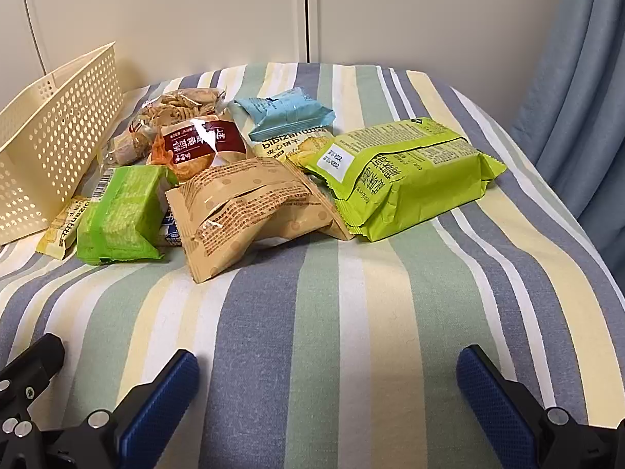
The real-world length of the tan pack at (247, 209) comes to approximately 7.7 cm.
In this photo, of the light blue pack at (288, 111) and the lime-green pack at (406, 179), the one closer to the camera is the lime-green pack.
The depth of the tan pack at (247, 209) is 16.0 cm.
